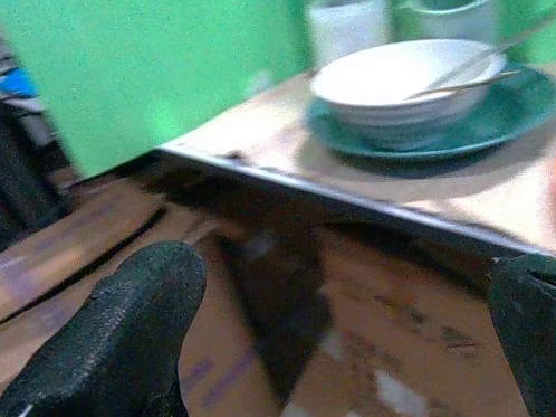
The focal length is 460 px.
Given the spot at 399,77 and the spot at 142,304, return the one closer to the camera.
The spot at 142,304
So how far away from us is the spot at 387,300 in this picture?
About 25.1 in
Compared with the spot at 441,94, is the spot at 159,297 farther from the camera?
No
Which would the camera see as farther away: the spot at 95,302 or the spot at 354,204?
The spot at 354,204
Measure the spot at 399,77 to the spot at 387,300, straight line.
About 12.9 in
